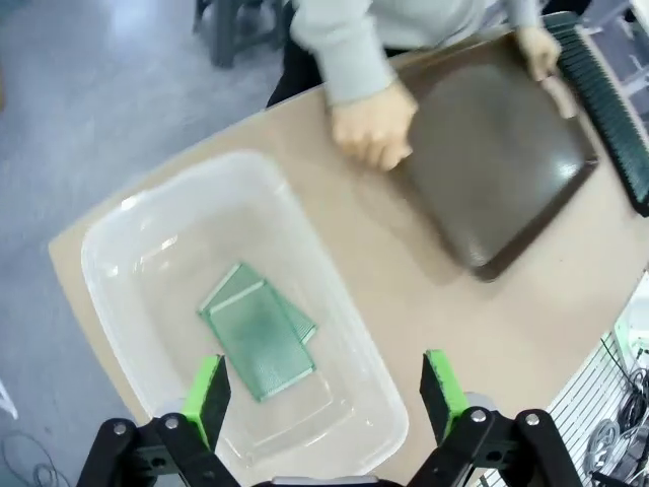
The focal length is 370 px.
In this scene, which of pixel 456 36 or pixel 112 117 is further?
pixel 112 117

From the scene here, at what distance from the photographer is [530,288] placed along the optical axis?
19.23 inches

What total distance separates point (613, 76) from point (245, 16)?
1.404 m

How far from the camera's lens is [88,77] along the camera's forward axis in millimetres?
1225

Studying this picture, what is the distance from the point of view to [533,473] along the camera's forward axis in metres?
0.072

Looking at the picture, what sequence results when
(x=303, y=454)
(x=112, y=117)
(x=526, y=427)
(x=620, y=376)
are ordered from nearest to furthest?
(x=526, y=427), (x=303, y=454), (x=620, y=376), (x=112, y=117)

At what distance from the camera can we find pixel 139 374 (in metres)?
0.287

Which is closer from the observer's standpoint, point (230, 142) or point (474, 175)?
point (230, 142)

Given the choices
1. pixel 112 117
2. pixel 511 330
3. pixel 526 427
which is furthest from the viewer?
pixel 112 117

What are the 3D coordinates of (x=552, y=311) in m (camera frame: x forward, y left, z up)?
(0.492, -0.356, -0.102)

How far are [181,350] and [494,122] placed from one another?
0.552 m

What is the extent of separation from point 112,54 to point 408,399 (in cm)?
169.8

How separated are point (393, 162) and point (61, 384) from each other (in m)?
1.385

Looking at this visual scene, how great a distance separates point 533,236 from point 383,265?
24.9 centimetres

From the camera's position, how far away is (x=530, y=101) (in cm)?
54.4

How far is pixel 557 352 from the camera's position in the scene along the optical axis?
19.10 inches

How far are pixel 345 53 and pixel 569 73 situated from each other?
0.548 meters

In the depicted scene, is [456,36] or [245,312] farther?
[456,36]

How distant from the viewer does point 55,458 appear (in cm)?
98.1

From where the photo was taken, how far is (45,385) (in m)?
1.026

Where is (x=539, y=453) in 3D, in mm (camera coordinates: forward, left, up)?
(73, -56, -54)

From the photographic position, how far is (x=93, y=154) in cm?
119.3

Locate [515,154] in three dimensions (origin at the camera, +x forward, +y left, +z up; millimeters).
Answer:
(516, -302, 147)
